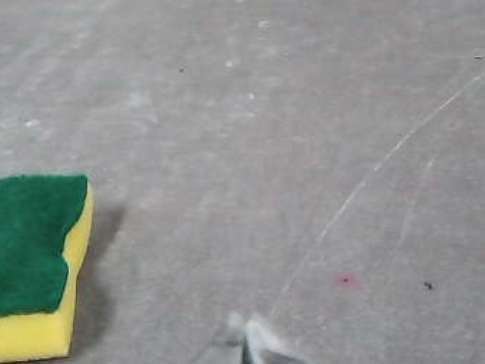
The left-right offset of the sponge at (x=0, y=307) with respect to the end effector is 9.7 centimetres left.
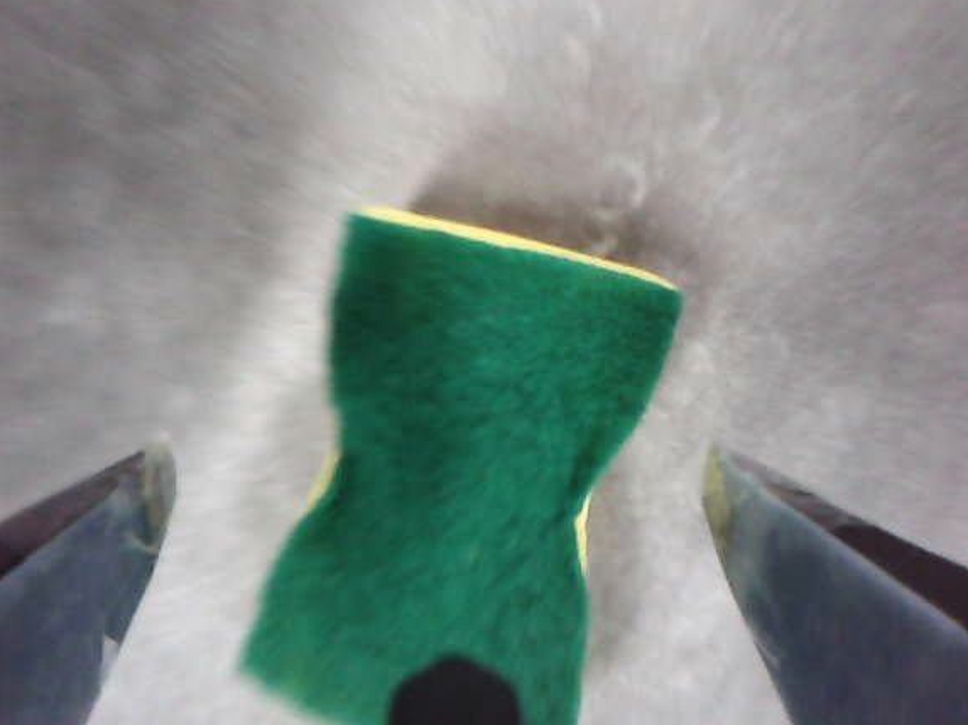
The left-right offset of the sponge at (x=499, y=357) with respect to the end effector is 1.1 centimetres right.
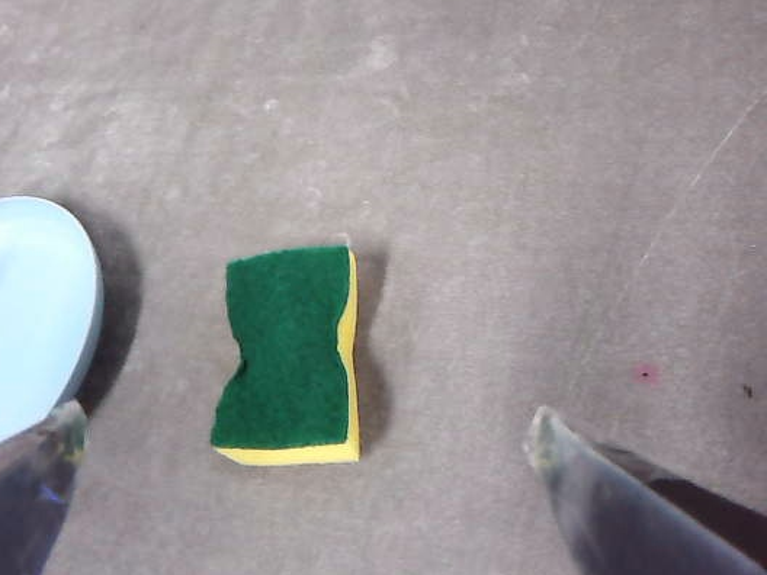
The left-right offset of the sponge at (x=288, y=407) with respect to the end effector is 1.1 centimetres left.
